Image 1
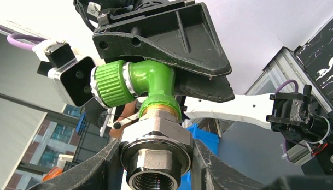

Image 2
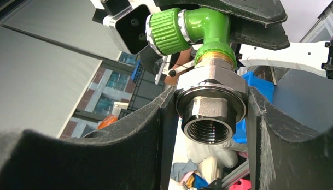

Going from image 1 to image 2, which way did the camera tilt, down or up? down
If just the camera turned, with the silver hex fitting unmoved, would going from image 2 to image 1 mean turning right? yes
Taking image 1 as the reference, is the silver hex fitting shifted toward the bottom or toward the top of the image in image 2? toward the top
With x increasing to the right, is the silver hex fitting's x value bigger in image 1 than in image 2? no
